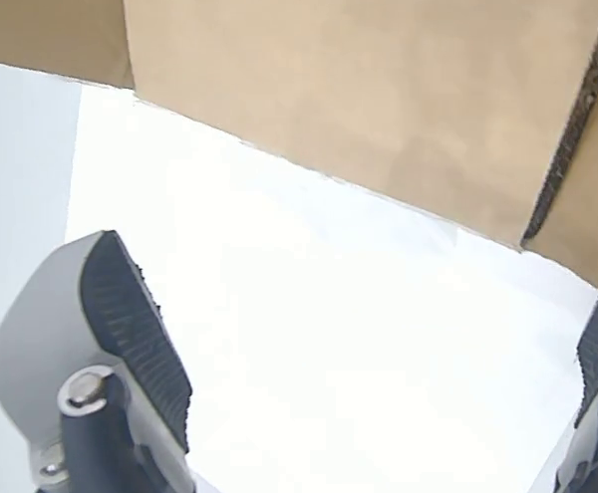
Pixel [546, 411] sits 0.336 m from the camera.
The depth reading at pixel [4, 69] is 1.787 m.
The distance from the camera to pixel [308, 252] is 0.438 m.
